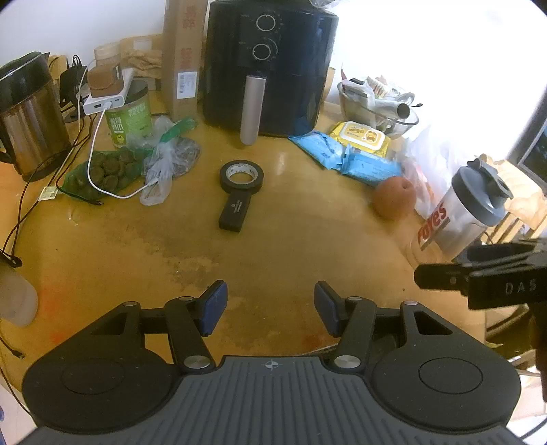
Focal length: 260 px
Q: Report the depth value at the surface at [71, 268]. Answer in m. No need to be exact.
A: 0.28 meters
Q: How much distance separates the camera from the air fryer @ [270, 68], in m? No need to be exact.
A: 0.38 meters
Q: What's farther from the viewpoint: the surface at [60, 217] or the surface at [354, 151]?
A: The surface at [354, 151]
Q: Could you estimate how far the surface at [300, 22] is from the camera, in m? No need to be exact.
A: 0.32 meters
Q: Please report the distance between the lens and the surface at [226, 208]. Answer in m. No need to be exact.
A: 0.36 meters
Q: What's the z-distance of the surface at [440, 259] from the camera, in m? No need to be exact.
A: 0.32 meters
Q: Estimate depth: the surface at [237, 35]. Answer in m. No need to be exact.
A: 0.34 meters
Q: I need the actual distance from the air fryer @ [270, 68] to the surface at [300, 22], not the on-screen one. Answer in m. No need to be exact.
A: 0.10 meters
